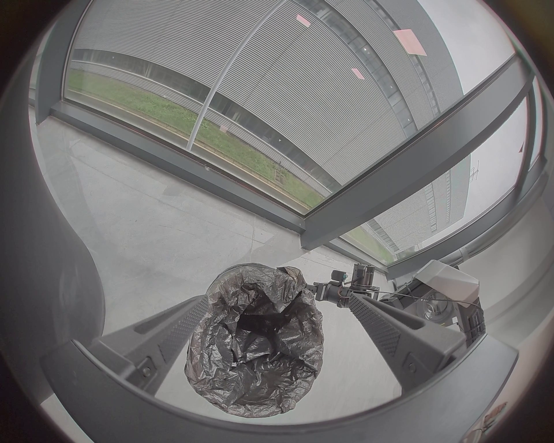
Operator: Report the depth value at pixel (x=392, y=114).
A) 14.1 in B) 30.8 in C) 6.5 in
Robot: A
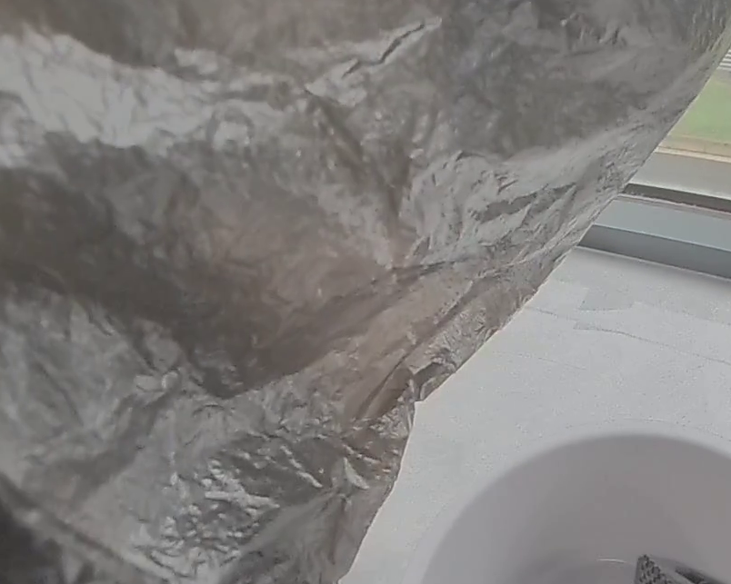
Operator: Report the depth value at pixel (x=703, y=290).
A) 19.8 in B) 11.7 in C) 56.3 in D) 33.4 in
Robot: A
